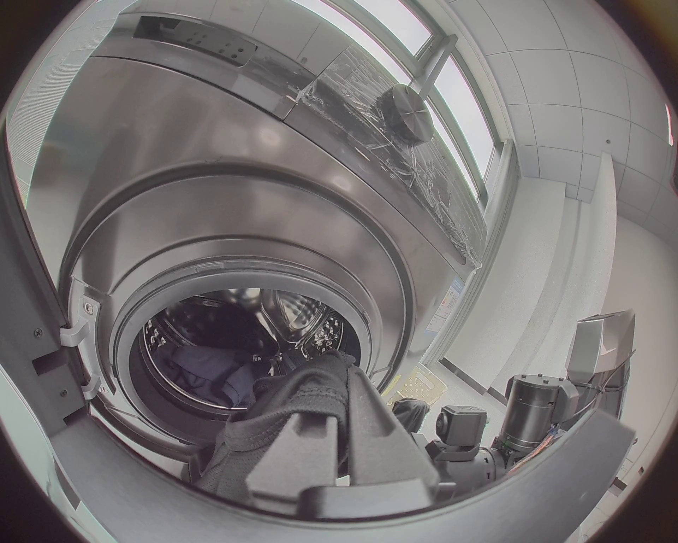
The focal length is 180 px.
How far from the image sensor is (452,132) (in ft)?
3.573

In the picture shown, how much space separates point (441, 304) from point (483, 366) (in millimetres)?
2192

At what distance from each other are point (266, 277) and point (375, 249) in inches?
4.15

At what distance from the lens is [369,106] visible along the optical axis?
0.113 m

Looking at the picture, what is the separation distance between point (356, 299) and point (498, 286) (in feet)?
7.825

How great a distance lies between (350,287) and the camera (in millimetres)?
186

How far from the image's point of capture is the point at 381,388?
0.296 m

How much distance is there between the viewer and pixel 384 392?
0.979ft

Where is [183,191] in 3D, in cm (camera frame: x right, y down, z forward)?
(-10.1, -5.2, 9.1)

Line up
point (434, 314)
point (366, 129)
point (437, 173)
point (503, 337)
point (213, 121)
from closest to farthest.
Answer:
point (213, 121), point (366, 129), point (437, 173), point (434, 314), point (503, 337)

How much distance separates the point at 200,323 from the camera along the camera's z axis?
0.399 meters

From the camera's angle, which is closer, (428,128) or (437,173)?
(428,128)

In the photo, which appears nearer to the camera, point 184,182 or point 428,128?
point 184,182

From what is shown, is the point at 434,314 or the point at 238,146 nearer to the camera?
the point at 238,146

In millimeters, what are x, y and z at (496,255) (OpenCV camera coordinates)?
(1914, -187, 1797)

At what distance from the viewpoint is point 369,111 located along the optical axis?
11.4 centimetres

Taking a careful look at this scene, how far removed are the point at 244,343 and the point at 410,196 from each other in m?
0.520

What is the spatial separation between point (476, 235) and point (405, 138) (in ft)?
0.722

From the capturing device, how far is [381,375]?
11.09 inches

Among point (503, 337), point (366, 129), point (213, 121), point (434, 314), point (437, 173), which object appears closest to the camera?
point (213, 121)

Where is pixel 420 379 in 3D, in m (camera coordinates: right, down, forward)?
(0.397, 0.522, 0.762)

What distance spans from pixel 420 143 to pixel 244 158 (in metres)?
0.148

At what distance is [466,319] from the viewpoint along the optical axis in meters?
1.880
